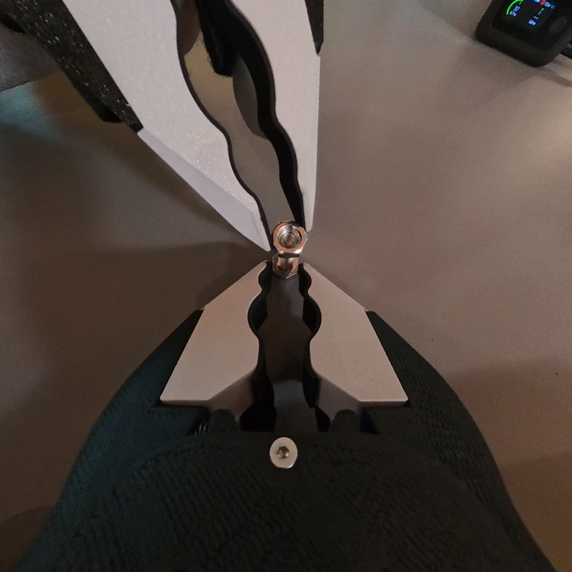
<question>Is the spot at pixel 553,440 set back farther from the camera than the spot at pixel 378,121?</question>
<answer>No.</answer>
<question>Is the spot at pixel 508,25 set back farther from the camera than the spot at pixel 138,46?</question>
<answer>Yes.</answer>
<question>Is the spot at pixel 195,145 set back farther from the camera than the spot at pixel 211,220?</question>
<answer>No.</answer>
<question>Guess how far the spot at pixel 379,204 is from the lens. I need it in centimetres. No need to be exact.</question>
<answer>It's roughly 18 centimeters from the lens.</answer>
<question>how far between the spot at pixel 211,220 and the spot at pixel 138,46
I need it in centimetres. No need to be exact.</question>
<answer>Roughly 10 centimeters.</answer>
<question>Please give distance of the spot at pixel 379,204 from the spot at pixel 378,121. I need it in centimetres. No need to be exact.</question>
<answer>It's about 8 centimeters.</answer>
